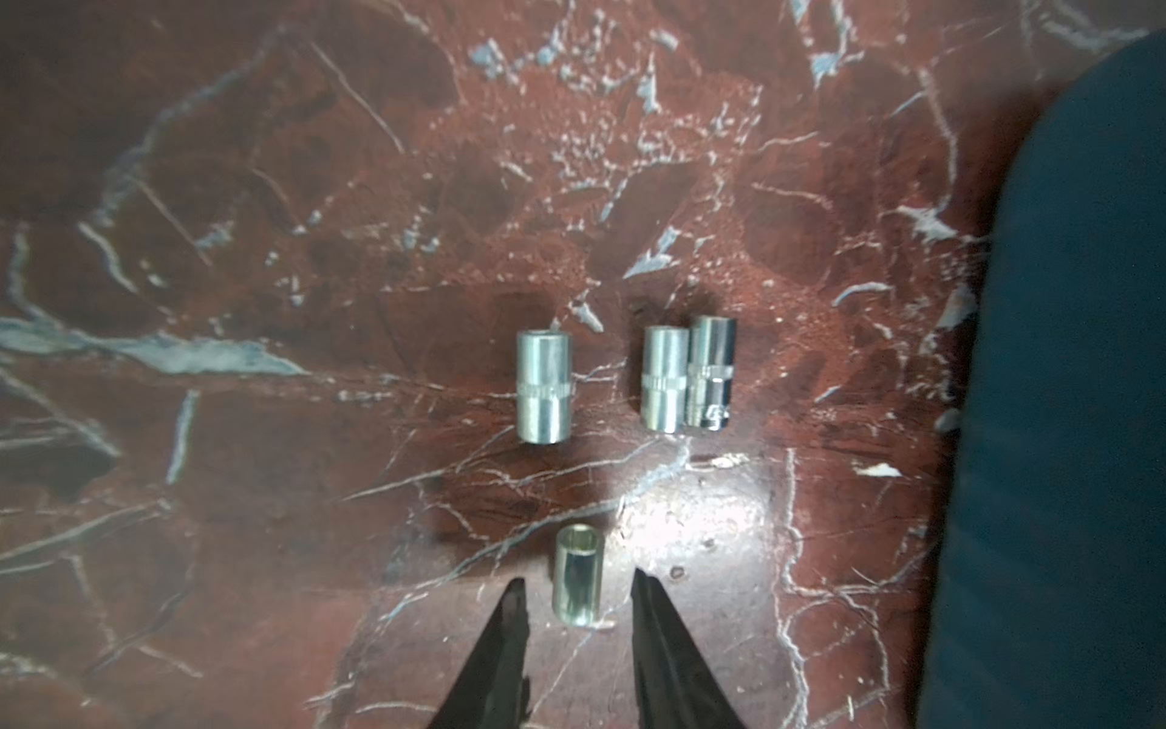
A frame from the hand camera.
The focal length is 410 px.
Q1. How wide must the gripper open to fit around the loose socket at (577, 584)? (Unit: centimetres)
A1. 1.2 centimetres

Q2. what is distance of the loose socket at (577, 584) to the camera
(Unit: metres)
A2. 0.101 metres

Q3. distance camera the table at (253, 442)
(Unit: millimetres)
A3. 95 millimetres

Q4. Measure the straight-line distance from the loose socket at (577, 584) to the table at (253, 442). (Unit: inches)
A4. 3.3 inches

